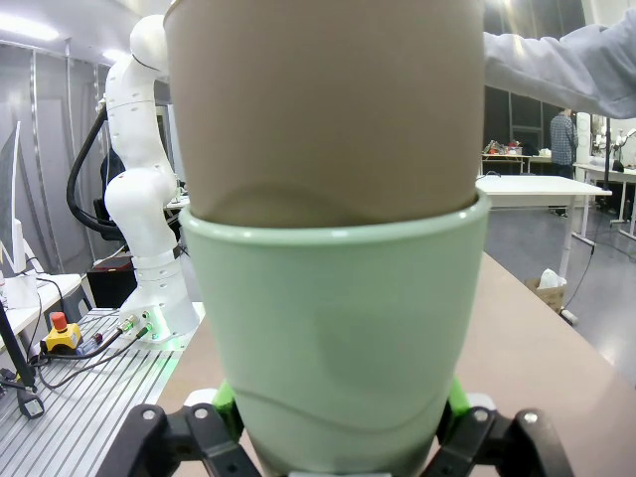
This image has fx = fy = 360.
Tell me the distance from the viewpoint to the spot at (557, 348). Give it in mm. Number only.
416
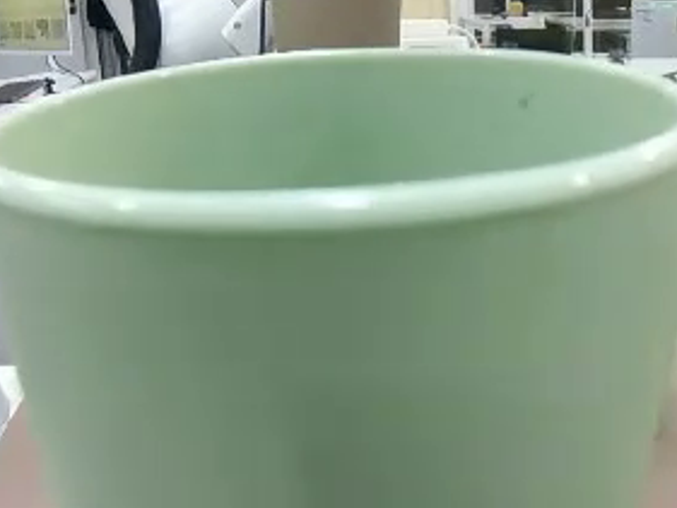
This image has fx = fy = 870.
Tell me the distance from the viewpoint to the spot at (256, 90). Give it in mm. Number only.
121
